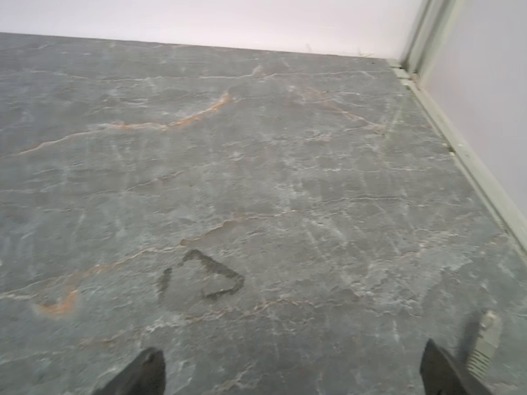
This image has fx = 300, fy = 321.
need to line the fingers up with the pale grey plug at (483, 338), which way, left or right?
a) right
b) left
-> a
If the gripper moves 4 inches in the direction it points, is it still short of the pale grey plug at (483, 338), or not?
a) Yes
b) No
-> b
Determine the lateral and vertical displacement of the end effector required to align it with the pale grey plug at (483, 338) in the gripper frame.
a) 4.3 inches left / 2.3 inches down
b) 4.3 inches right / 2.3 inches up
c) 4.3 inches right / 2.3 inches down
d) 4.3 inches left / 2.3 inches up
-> c
